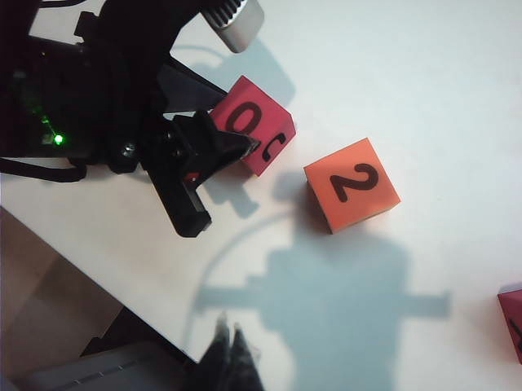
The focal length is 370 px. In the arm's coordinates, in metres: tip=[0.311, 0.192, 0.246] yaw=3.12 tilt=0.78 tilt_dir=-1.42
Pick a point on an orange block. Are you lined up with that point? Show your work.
Orange block: pixel (351, 183)
Where the gripper would land if lowered vertically: (300, 295)
Offset right in the picture ~ 0.040 m
Offset up in the picture ~ 0.080 m
Picture right, in the arm's axes = (cos(yaw), sin(yaw)) = (cos(3.12), sin(3.12)) = (-1.000, 0.022)
Picture up, in the arm's axes = (-sin(yaw), cos(yaw)) = (-0.022, -1.000)
Move = offset right * picture right + offset up * picture up = 0.040 * (-1.000, 0.022) + 0.080 * (-0.022, -1.000) = (-0.042, -0.079) m
Goal = tip + move = (0.311, 0.192) + (-0.042, -0.079) = (0.269, 0.113) m
Length of the move = sqrt((-0.042)**2 + (-0.079)**2) = 0.089 m
Lined up (within 0.02 m)? 0.089 >= 0.02, so no
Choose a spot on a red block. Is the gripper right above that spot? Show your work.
Red block: pixel (247, 112)
Where the gripper would land if lowered vertically: (300, 295)
Offset right in the picture ~ -0.036 m
Offset up in the picture ~ 0.137 m
Picture right, in the arm's axes = (cos(yaw), sin(yaw)) = (cos(3.12), sin(3.12)) = (-1.000, 0.022)
Picture up, in the arm's axes = (-sin(yaw), cos(yaw)) = (-0.022, -1.000)
Move = offset right * picture right + offset up * picture up = -0.036 * (-1.000, 0.022) + 0.137 * (-0.022, -1.000) = (0.033, -0.138) m
Goal = tip + move = (0.311, 0.192) + (0.033, -0.138) = (0.344, 0.054) m
Length of the move = sqrt(0.033**2 + (-0.138)**2) = 0.142 m
Lined up (within 0.02 m)? 0.142 >= 0.02, so no
